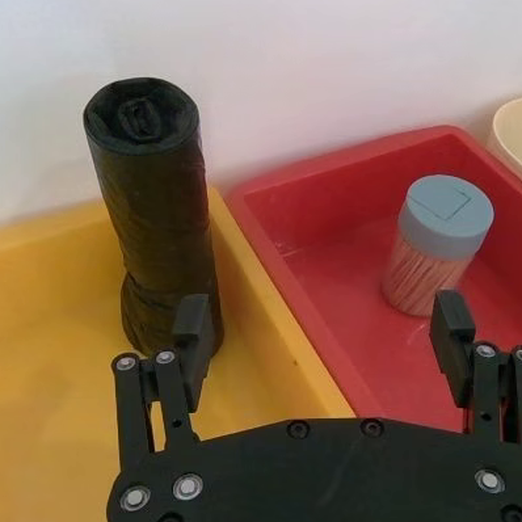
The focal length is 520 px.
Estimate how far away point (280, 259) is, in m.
0.275
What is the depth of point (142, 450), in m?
0.131
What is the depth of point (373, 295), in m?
0.349
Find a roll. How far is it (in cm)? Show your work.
Position in the image: (152, 209)
Endpoints: (111, 221), (208, 210)
Size in pixels = √((208 - 111)² + (221 - 210)²) = 98 px
Physical size ≈ 3.9 cm
Distance from the camera = focal length · physical size / size in pixels = 520 · 3.9 / 98 = 20.7 cm
